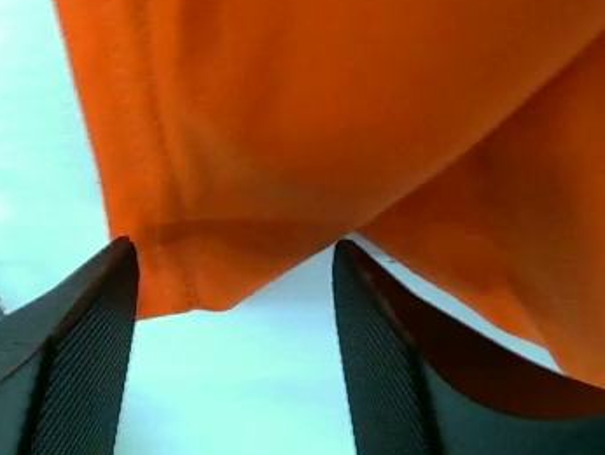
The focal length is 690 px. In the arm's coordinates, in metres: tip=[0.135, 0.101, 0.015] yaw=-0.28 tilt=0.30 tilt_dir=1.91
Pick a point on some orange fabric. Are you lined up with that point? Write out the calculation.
Orange fabric: at (453, 4)
Spot straight below the gripper: (231, 248)
Error right in the picture ≈ 0.035 m
Error up in the picture ≈ 0.062 m
Picture right, in the arm's axes = (cos(yaw), sin(yaw)) = (cos(-0.28), sin(-0.28)) = (0.961, -0.276)
Picture up, in the arm's axes = (-sin(yaw), cos(yaw)) = (0.276, 0.961)
Move = error right × picture right + error up × picture up = 0.035 × (0.961, -0.276) + 0.062 × (0.276, 0.961) = (0.051, 0.050) m
New position = tip + move = (0.135, 0.101) + (0.051, 0.050) = (0.186, 0.151) m
Length of the move = √(0.051² + 0.050²) = 0.071 m
Lined up (within 0.02 m)? 0.071 ≥ 0.02, so no
